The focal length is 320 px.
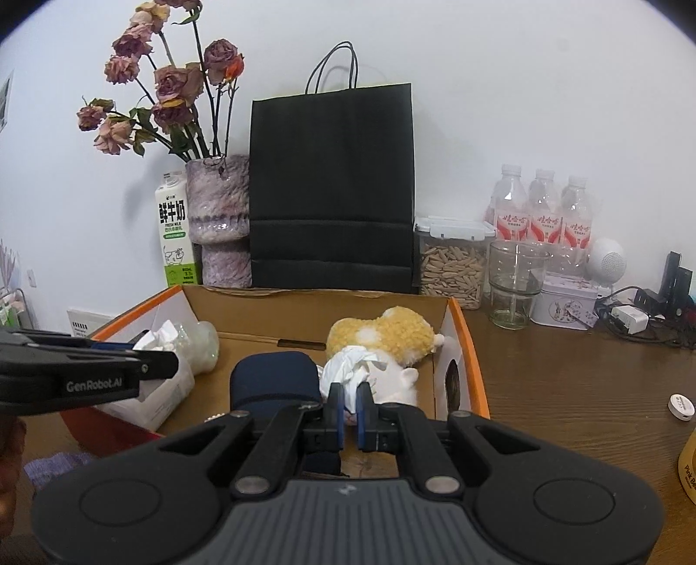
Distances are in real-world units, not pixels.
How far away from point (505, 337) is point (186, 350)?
376 mm

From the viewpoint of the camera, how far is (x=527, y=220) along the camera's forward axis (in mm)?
440

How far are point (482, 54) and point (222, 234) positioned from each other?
548 millimetres

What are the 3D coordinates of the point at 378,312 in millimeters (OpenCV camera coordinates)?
(30, -2, 339)

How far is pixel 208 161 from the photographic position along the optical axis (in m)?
0.446

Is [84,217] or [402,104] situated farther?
[84,217]

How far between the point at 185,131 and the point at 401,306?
438mm

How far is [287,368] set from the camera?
25.6cm

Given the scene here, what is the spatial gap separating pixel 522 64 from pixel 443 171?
26.3 cm

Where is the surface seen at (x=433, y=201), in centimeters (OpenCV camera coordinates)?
(14.4, -19.3, 51.7)

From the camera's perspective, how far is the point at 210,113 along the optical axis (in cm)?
46.1

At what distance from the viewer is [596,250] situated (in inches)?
16.76

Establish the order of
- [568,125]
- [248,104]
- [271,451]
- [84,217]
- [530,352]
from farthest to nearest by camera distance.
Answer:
[84,217], [248,104], [568,125], [530,352], [271,451]

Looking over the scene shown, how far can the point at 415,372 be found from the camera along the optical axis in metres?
0.241

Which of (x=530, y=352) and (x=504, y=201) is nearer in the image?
(x=530, y=352)

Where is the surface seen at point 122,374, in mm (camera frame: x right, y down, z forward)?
(-100, 27, 115)

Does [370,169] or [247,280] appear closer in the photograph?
[370,169]

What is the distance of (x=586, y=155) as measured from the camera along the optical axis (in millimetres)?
405

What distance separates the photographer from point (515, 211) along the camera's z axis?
1.449ft

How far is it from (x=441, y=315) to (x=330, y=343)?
4.76 inches

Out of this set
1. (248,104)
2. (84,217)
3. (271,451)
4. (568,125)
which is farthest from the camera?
(84,217)

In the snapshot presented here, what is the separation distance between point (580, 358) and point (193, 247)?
66.1cm

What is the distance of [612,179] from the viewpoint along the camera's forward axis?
403 mm
